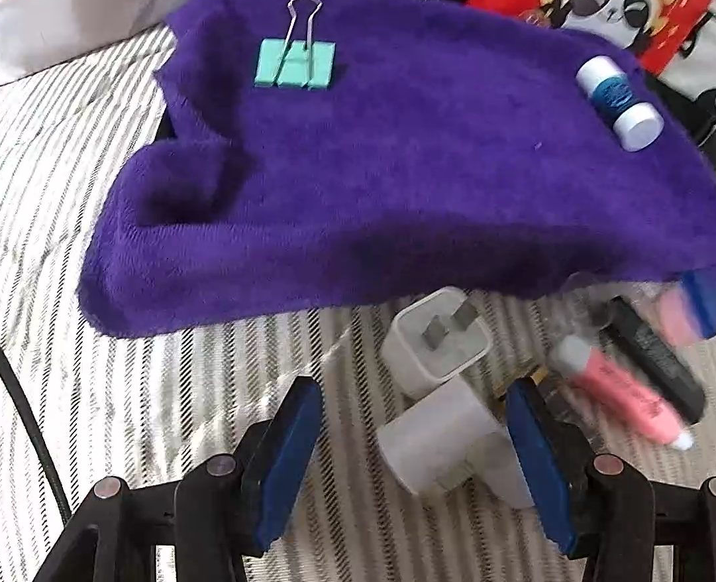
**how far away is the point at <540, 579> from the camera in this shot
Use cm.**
Roughly 11.0cm

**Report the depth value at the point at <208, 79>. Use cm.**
Roughly 16.9cm

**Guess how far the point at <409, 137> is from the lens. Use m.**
Roughly 0.197m

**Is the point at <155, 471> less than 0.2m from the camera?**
Yes

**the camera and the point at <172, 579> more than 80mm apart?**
Yes

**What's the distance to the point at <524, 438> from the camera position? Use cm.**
Roughly 9.2cm

